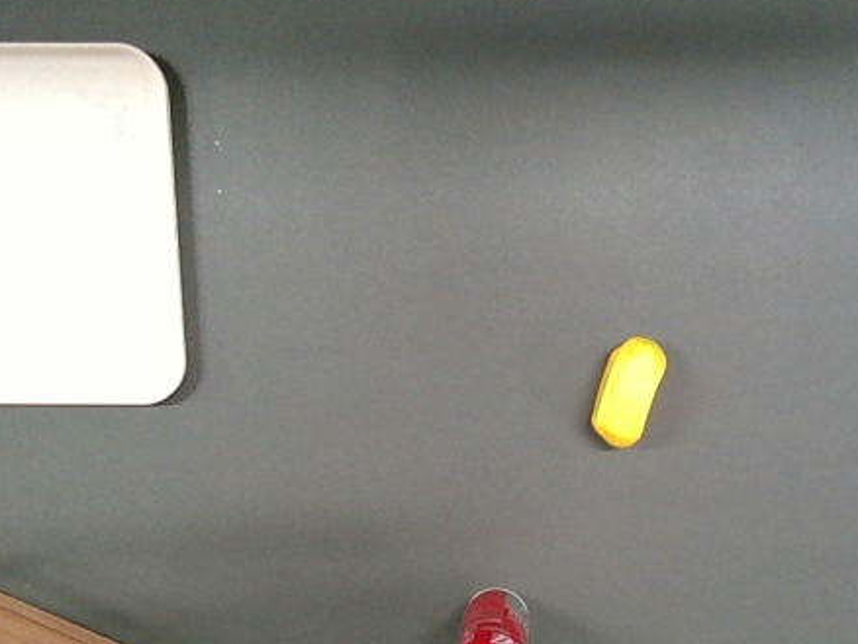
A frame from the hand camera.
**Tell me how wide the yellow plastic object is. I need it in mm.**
38mm

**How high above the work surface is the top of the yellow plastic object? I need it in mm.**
39mm

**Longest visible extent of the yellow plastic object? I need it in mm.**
85mm

